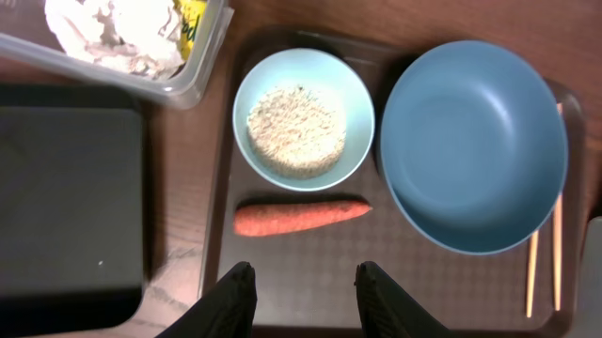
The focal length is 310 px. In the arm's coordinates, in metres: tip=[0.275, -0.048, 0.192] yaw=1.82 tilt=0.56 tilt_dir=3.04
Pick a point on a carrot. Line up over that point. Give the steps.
Carrot: pixel (261, 220)
Where the gripper would land: (260, 220)
Error right in the image ≈ 0.001 m
Error up in the image ≈ 0.000 m
Image right, in the arm's axes = (cos(yaw), sin(yaw)) = (cos(1.82), sin(1.82)) = (-0.247, 0.969)
Image up, in the arm's axes = (-sin(yaw), cos(yaw)) = (-0.969, -0.247)
Move = error right · image right + error up · image up = 0.001 · (-0.247, 0.969) + 0.000 · (-0.969, -0.247) = (0.000, 0.001) m
Goal = tip + move = (0.275, -0.048) + (0.000, 0.001) = (0.275, -0.047) m
Length of the move = √(0.000² + 0.001²) = 0.001 m
Lined up already (within 0.02 m)? 0.001 < 0.02, so yes
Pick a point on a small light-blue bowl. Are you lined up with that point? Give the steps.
Small light-blue bowl: pixel (304, 67)
Where the gripper would land: (260, 220)
Error right in the image ≈ 0.035 m
Error up in the image ≈ 0.137 m
Image right, in the arm's axes = (cos(yaw), sin(yaw)) = (cos(1.82), sin(1.82)) = (-0.247, 0.969)
Image up, in the arm's axes = (-sin(yaw), cos(yaw)) = (-0.969, -0.247)
Move = error right · image right + error up · image up = 0.035 · (-0.247, 0.969) + 0.137 · (-0.969, -0.247) = (-0.141, 0.000) m
Goal = tip + move = (0.275, -0.048) + (-0.141, 0.000) = (0.134, -0.048) m
Length of the move = √((-0.141)² + 0.000²) = 0.141 m
Lined up (within 0.02 m)? 0.141 ≥ 0.02, so no
